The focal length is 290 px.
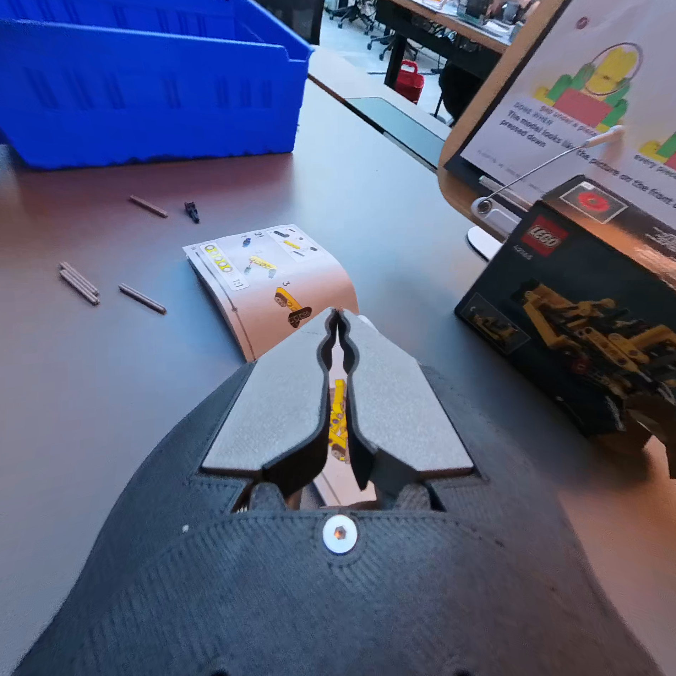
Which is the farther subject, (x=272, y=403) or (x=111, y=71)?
(x=111, y=71)

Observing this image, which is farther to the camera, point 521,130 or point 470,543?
point 521,130

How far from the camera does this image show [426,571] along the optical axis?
46 mm

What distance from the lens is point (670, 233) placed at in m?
0.154

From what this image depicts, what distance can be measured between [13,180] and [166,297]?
0.191m

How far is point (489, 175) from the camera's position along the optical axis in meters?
0.251

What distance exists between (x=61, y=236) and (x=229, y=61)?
0.704ft

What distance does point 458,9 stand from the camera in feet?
4.848

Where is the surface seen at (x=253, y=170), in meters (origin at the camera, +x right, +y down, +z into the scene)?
(-0.100, -0.196, 0.335)

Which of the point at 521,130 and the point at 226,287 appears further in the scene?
the point at 521,130

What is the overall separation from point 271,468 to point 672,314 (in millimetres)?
202

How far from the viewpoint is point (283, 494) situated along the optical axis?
0.229 feet

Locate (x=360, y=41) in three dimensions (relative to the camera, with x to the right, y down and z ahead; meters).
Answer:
(0.298, -3.948, 3.801)

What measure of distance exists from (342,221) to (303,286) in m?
0.137

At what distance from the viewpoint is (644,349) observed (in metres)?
0.161

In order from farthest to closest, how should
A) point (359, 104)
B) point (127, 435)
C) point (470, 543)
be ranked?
point (359, 104) → point (127, 435) → point (470, 543)

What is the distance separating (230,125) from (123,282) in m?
0.216

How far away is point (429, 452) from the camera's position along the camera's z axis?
6.8 centimetres

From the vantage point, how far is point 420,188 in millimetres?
391

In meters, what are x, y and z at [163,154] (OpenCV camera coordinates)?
(-0.184, -0.193, 0.302)

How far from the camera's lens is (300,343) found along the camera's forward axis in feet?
0.348

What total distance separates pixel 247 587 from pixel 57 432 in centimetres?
18.0

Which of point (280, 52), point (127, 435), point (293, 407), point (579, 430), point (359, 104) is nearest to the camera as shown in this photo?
point (293, 407)
